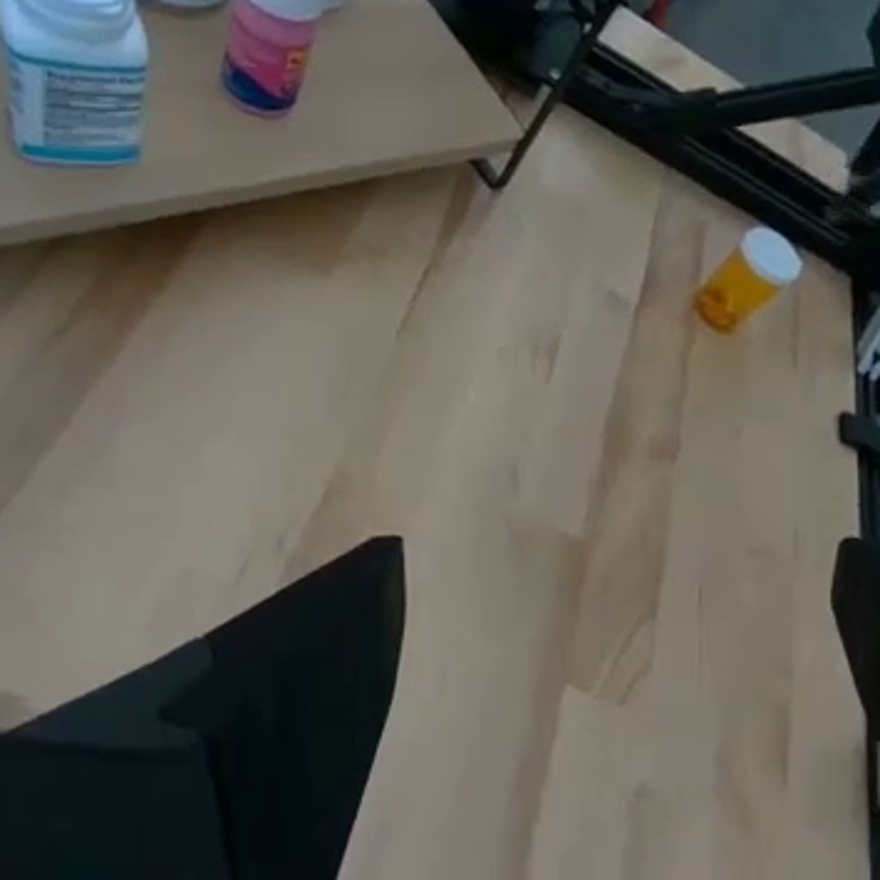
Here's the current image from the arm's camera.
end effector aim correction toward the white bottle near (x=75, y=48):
194 millimetres left / 93 millimetres up
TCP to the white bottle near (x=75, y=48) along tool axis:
237 millimetres
